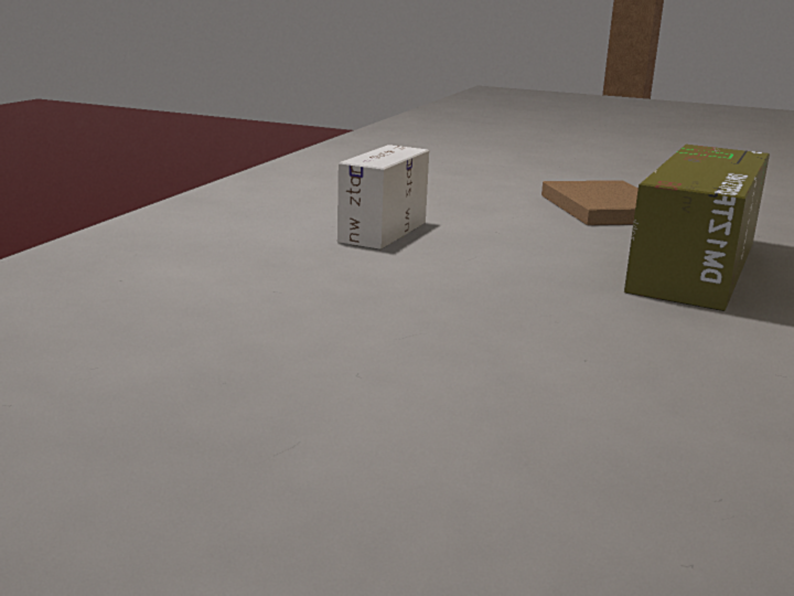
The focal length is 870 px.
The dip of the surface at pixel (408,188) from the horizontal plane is 90 deg.
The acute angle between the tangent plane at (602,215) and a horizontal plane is 89 deg.
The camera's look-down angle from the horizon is 20 deg.
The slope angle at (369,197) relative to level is 90 deg.
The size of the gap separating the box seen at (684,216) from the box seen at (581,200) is 1.9 centimeters.
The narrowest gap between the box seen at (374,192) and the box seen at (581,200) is 10.5 centimeters.
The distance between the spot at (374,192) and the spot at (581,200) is 16.8 centimeters.
